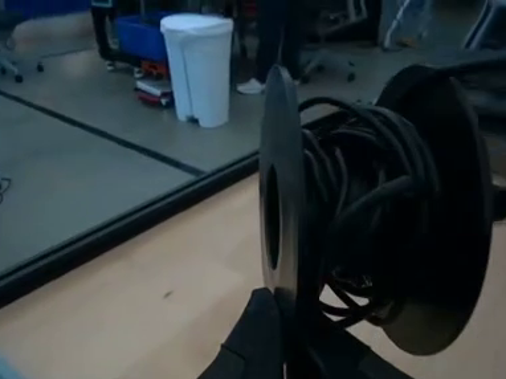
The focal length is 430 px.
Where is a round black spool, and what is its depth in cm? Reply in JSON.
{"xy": [437, 282], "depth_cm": 11.0}
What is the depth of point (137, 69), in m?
3.663
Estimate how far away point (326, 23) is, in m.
3.525
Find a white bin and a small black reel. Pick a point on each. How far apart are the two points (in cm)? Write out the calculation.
White bin: pixel (196, 33), depth: about 248.9 cm
Small black reel: pixel (375, 186), depth: about 11.2 cm
Offset in the image plane: about 124.5 cm
Depth offset = 248.9 - 11.2 = 237.7 cm
Straight-line distance = sqrt(offset in the image plane^2 + depth offset^2) = sqrt(124.5^2 + 237.7^2) = 268.3 cm
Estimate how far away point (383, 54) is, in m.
4.178
